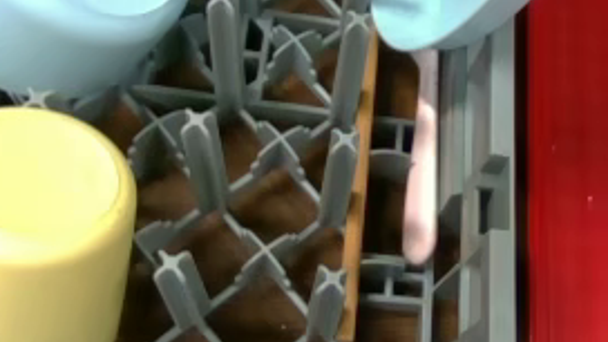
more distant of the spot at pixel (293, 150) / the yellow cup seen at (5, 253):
the spot at pixel (293, 150)
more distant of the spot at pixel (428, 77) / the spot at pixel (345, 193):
the spot at pixel (428, 77)
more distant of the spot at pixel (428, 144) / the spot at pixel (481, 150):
the spot at pixel (428, 144)
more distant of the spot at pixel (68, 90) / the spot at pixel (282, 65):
the spot at pixel (282, 65)
